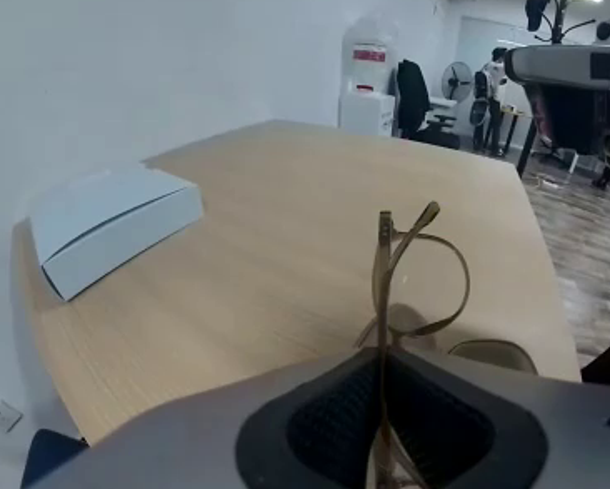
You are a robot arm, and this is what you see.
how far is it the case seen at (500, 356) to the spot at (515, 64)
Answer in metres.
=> Best guess: 0.222 metres.
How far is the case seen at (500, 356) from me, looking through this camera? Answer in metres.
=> Approximately 0.146 metres.
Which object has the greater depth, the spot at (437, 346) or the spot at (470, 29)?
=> The spot at (470, 29) lies farther out.
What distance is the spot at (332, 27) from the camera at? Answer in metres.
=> Around 1.109 metres.
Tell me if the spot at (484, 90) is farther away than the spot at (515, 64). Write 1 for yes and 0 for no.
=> 1
